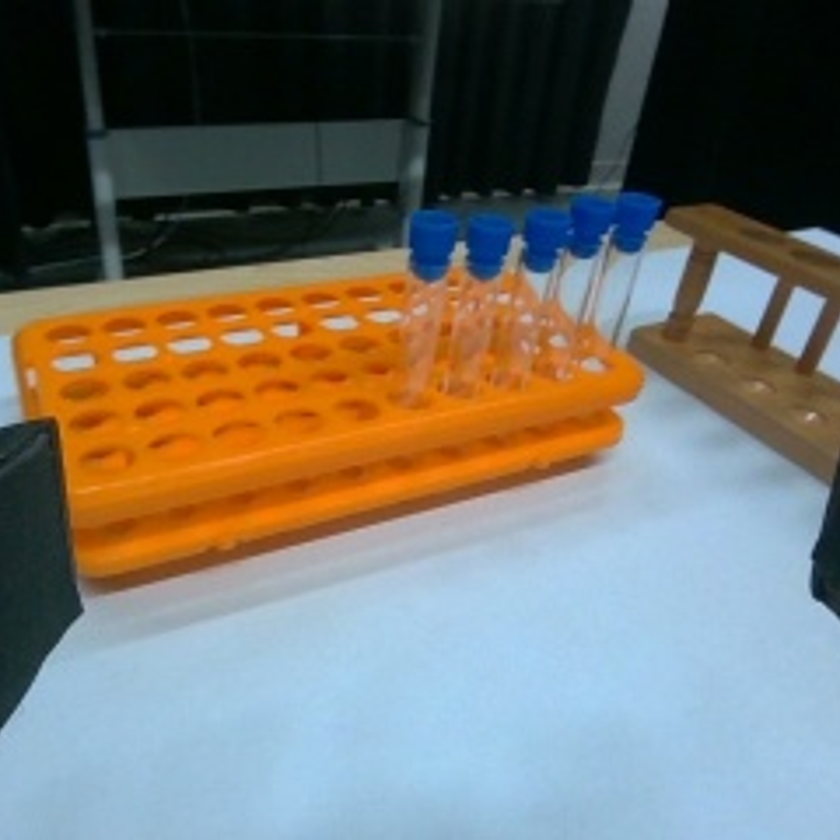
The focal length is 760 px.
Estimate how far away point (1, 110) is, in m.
1.444
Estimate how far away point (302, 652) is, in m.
0.250
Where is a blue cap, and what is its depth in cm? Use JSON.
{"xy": [491, 232], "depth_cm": 26.2}
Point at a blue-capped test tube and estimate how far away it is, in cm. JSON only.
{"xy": [547, 222], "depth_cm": 26.8}
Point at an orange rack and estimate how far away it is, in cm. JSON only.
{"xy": [243, 439], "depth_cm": 26.7}
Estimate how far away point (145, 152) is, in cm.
165.9
